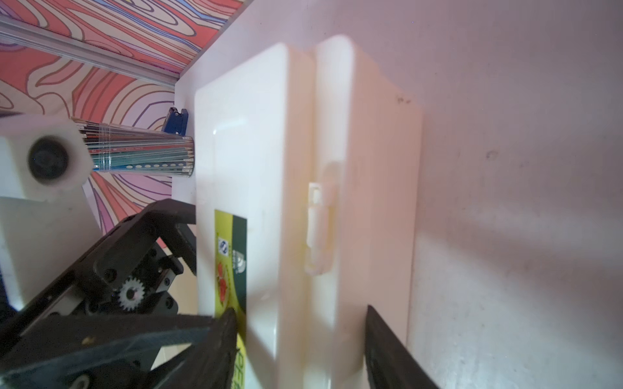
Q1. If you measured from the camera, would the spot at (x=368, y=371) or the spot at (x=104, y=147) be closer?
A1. The spot at (x=368, y=371).

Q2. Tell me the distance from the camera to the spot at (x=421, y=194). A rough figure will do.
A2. 5 inches.

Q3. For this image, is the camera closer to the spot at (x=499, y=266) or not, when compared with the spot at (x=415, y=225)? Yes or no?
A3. Yes.

